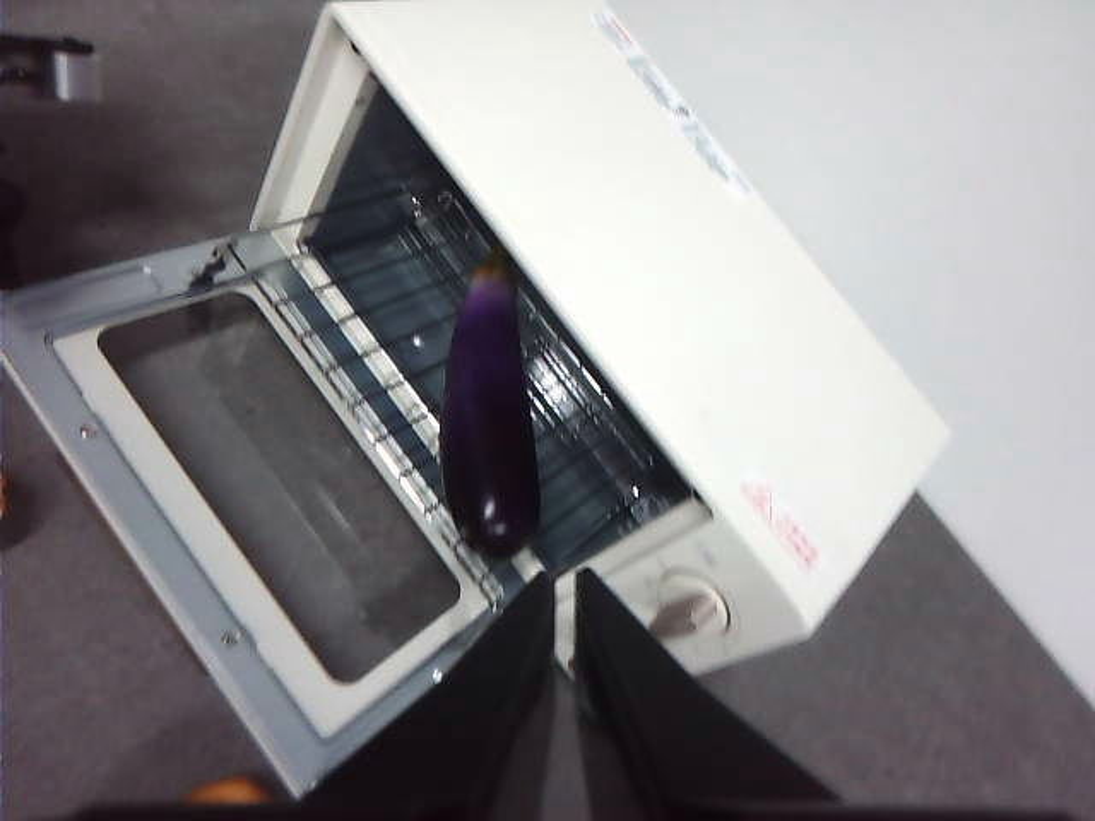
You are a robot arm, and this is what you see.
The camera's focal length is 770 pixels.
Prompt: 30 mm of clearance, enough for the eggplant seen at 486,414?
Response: No.

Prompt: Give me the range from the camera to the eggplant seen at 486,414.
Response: It's 40.2 cm away.

